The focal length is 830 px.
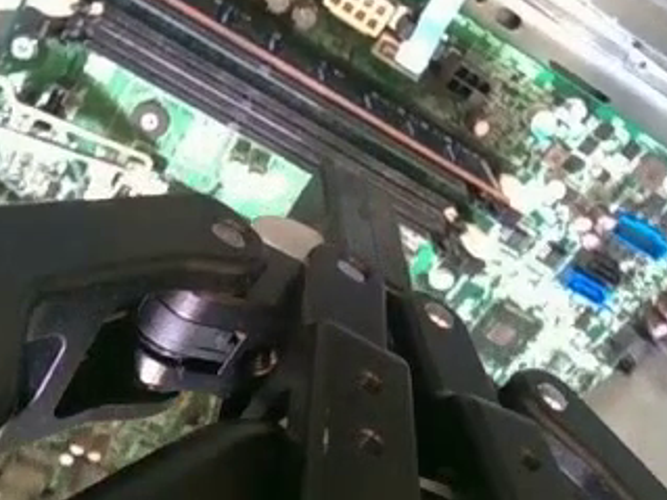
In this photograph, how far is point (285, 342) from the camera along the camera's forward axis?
0.107 meters

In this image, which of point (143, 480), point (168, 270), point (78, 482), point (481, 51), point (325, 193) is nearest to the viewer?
point (143, 480)

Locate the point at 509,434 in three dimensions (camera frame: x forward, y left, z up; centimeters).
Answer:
(9.5, -2.0, -2.1)

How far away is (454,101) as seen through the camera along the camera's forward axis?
26.1 cm

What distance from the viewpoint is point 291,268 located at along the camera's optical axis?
123mm

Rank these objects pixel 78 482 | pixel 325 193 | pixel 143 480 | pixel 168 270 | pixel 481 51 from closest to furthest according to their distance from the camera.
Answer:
pixel 143 480 < pixel 168 270 < pixel 325 193 < pixel 481 51 < pixel 78 482

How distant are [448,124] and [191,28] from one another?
8.6cm

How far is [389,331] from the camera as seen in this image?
0.392ft

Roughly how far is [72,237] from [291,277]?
0.123 feet

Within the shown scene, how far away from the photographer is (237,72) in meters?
0.252

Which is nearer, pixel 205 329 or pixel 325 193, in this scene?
pixel 205 329

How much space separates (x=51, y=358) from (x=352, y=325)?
37mm

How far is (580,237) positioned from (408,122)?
0.269 ft

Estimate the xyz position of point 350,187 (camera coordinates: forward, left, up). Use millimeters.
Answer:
(153, -3, 12)

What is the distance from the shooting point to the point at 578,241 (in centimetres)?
28.9

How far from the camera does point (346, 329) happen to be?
103 millimetres

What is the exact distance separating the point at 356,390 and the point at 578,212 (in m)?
0.213

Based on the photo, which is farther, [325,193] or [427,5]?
[427,5]

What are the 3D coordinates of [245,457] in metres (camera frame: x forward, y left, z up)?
(0.083, 0.009, -0.021)

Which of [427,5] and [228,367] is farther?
[427,5]

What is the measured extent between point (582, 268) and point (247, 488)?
230 millimetres

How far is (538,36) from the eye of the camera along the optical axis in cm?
26.5

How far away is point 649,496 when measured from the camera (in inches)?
4.05
